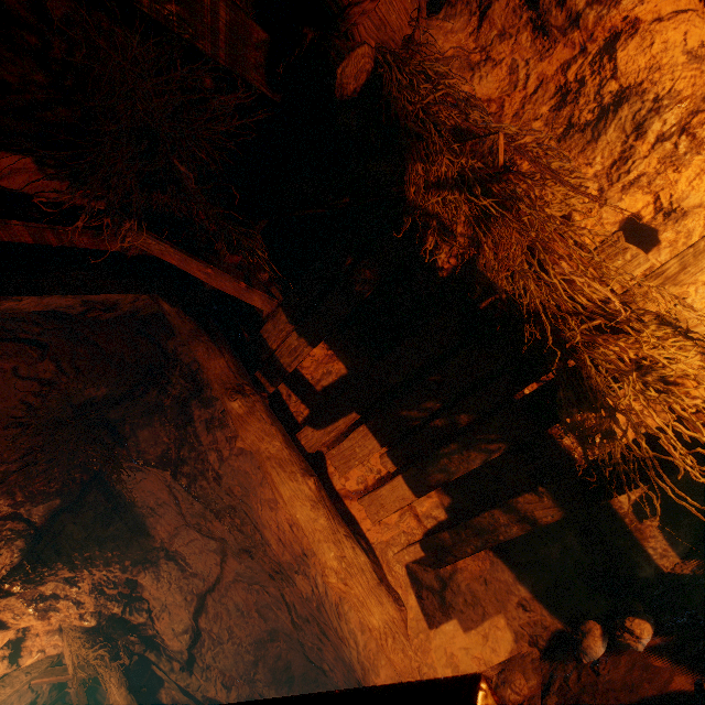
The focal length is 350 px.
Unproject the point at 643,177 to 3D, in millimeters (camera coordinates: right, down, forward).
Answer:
(1672, -1002, 2023)

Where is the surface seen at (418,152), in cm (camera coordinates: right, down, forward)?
(36, -110, 193)

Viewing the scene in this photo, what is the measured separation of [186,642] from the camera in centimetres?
550

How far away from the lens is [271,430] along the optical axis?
10.4 ft

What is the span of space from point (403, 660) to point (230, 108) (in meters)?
4.22

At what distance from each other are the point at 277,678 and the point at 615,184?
6.97 meters

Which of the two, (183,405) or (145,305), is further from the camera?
(183,405)

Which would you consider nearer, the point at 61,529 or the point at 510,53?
the point at 510,53

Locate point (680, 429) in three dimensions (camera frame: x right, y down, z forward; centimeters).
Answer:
(149, 35, 160)

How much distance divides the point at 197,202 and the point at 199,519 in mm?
4314

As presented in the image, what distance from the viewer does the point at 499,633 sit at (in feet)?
8.58

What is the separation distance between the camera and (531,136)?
1.80 metres

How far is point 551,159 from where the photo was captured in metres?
1.83

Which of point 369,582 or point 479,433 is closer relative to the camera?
point 479,433

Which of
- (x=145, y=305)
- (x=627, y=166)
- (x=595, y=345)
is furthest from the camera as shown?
(x=145, y=305)

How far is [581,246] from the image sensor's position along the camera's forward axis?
219cm

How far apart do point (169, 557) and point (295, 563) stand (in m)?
2.61

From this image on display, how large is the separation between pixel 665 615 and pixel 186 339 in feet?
13.6

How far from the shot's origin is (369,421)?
2920mm

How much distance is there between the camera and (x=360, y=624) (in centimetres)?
328

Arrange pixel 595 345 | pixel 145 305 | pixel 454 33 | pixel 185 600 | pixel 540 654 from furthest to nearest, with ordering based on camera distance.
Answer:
pixel 185 600, pixel 145 305, pixel 540 654, pixel 454 33, pixel 595 345

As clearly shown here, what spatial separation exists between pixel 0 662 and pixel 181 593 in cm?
290

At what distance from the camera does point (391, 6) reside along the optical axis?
182 centimetres
